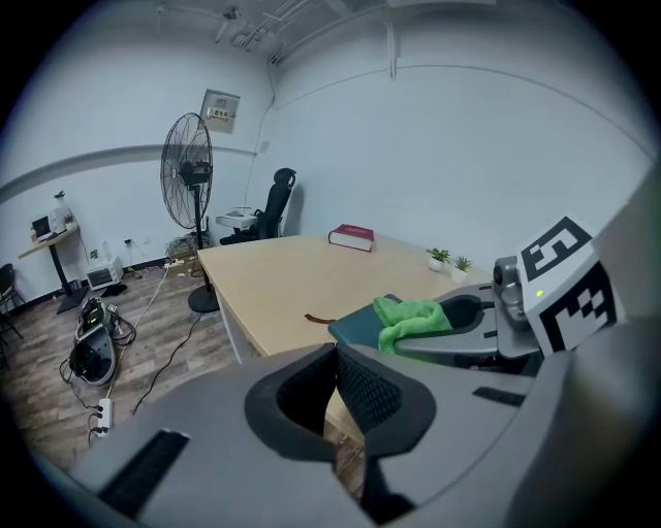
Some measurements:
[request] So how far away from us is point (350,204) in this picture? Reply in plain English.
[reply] From the lens, point (350,204) is about 125.8cm away.
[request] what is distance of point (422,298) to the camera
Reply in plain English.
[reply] Point (422,298) appears at a camera distance of 33.5cm.
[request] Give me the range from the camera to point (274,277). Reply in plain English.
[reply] Point (274,277) has a depth from the camera of 31.6cm.
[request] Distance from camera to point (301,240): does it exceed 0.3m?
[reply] Yes
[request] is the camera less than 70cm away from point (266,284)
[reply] Yes
